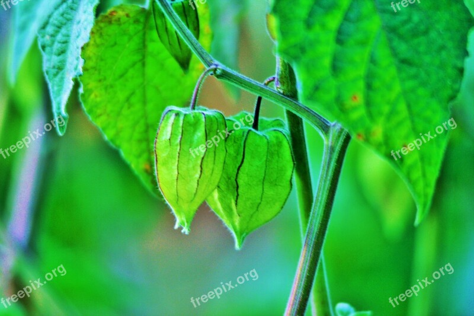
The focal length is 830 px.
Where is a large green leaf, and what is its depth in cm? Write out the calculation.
Location: (135, 82)
Opposite edges: (135, 5), (147, 187)
Size in the image = √((147 - 135)² + (187 - 5)²) = 182 px
True size ≈ 6.3 cm
Distance from the camera = focal length · true size / size in the image = 830 · 6.3 / 182 = 28.7 cm
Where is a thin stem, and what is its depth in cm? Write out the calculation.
Location: (303, 182)
Opposite edges: (278, 56), (324, 314)
Size in the image = √((324 - 278)² + (314 - 56)²) = 262 px
True size ≈ 8.1 cm
Distance from the camera = focal length · true size / size in the image = 830 · 8.1 / 262 = 25.7 cm
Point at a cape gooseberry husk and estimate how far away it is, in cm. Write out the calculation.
Location: (253, 177)
Opposite edges: (236, 247), (269, 120)
Size in the image = √((269 - 236)² + (247 - 120)²) = 131 px
True size ≈ 4.0 cm
Distance from the camera = focal length · true size / size in the image = 830 · 4.0 / 131 = 25.3 cm
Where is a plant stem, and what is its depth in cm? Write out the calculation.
Location: (319, 219)
Opposite edges: (295, 313), (340, 127)
Size in the image = √((340 - 295)² + (313 - 127)²) = 191 px
True size ≈ 5.6 cm
Distance from the camera = focal length · true size / size in the image = 830 · 5.6 / 191 = 24.3 cm
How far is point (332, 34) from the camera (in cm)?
19.5
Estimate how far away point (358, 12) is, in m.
0.20
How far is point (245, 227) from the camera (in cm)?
26.3
